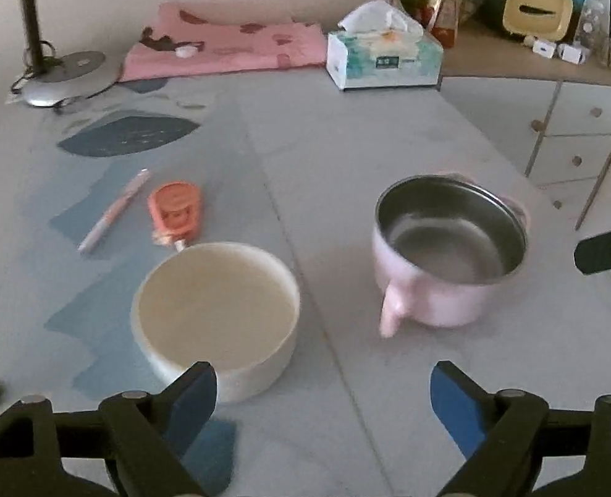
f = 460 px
| nearer item, the spot at 0,300 vs the spot at 298,494 | the spot at 298,494 |
| nearer item, the spot at 585,373 vs the spot at 323,229 | the spot at 585,373 |
| the spot at 375,318 ↔ the spot at 323,229 distance | 11.3 cm |
| sensor-to-spot at 182,271 distance | 33.0 cm |
| measured distance the spot at 585,373 to the spot at 595,357 | 2.3 cm |
| depth of the spot at 375,318 | 37.2 cm |
